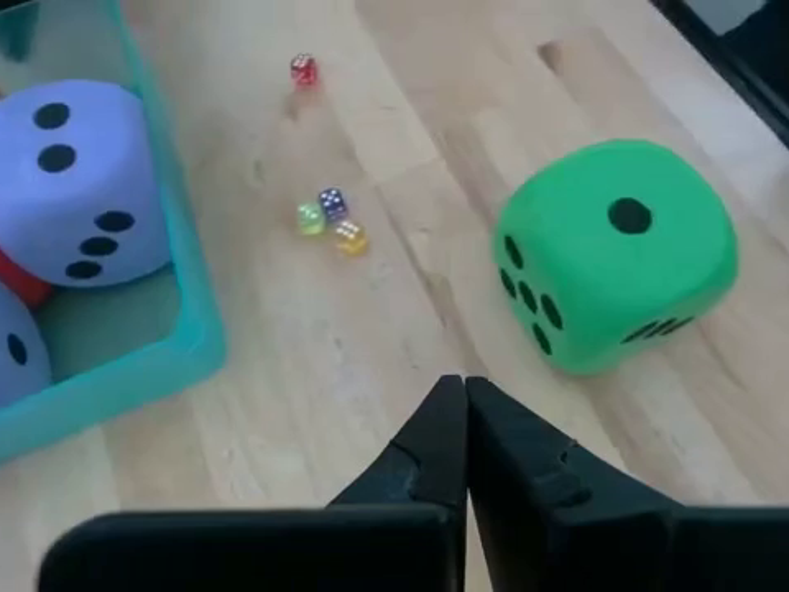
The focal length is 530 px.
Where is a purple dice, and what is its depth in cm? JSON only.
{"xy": [64, 191], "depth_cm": 23.6}
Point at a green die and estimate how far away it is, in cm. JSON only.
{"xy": [615, 244], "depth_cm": 20.7}
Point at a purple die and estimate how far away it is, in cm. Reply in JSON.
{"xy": [331, 198], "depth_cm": 30.8}
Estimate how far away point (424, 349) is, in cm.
28.1
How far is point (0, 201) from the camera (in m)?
0.233
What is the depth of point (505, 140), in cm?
33.0
